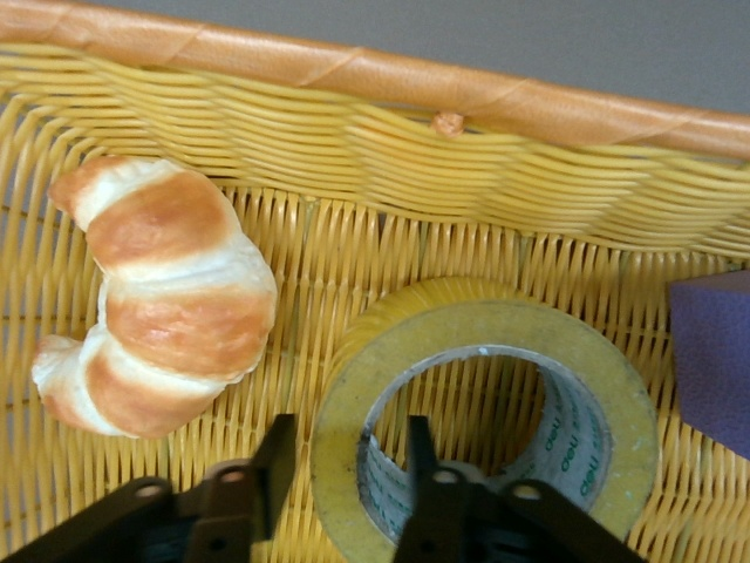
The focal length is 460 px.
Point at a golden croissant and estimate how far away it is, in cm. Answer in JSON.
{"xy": [157, 292], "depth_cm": 13.8}
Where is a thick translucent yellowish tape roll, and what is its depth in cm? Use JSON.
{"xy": [486, 406], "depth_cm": 19.7}
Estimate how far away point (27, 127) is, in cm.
14.8
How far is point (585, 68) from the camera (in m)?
0.18
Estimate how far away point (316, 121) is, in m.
0.13
